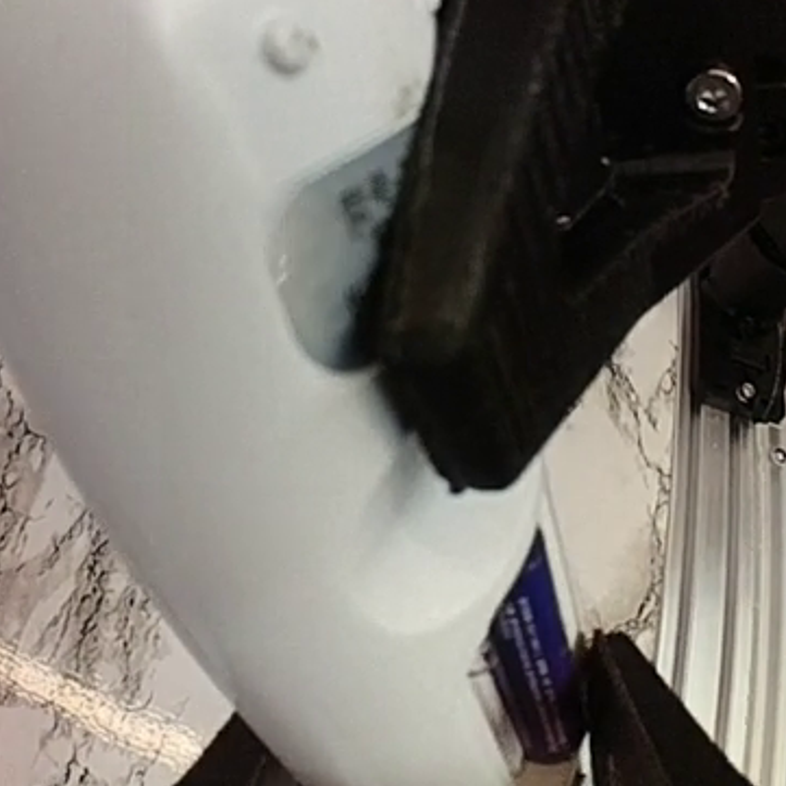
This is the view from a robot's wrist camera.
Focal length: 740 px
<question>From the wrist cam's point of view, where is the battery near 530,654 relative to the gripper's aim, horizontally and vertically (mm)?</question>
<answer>right by 7 millimeters; up by 21 millimeters</answer>
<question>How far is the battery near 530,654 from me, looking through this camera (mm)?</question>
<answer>72 millimeters</answer>
